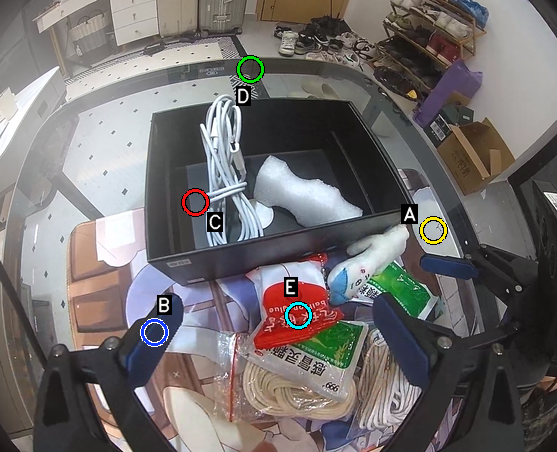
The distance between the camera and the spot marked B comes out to 2.9 inches.
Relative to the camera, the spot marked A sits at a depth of 9.0 inches.
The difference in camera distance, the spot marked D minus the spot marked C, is 5.5 inches.
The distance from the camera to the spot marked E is 5.1 inches.
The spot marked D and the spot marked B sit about 16.1 inches from each other.
